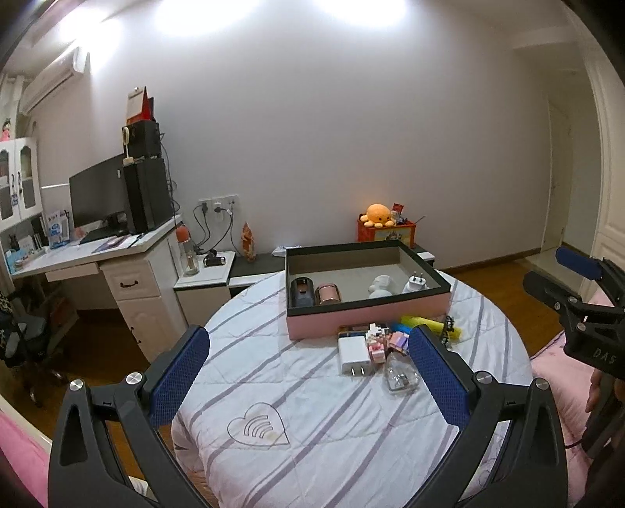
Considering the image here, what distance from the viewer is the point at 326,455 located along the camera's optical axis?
0.595ft

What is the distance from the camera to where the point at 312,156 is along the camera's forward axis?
4.375 feet

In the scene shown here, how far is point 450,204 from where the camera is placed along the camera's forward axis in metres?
1.593

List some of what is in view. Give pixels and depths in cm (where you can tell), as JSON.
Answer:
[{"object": "clear bottle", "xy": [399, 377]}, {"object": "white plug", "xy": [417, 283], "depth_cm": 37.6}, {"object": "pink box", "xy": [367, 309], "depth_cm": 35.2}, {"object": "copper can", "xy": [328, 294], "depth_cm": 39.2}, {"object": "white charger", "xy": [354, 355], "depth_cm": 29.8}]

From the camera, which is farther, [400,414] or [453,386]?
[400,414]

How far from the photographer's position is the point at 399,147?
138.1 cm

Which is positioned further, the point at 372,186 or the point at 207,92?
the point at 372,186

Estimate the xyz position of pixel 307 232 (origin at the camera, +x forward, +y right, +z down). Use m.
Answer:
(1.511, 0.007, -0.156)

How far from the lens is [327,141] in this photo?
4.301 ft

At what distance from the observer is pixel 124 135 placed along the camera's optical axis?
829mm

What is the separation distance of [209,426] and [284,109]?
1.437m

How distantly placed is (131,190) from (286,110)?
948 millimetres

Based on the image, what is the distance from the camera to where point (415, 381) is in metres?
0.258

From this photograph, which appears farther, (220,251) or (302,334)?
(220,251)

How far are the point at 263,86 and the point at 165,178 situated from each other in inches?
30.24

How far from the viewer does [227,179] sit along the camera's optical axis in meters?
1.306

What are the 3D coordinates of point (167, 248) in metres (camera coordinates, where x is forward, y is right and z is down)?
(1.088, -0.711, -0.043)

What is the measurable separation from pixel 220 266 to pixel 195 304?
251 mm
